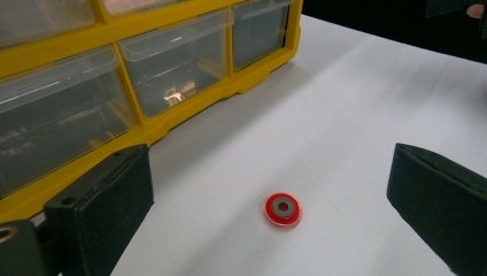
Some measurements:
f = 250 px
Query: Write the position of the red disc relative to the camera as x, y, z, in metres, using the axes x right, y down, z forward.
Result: (0.031, 0.055, 0.199)
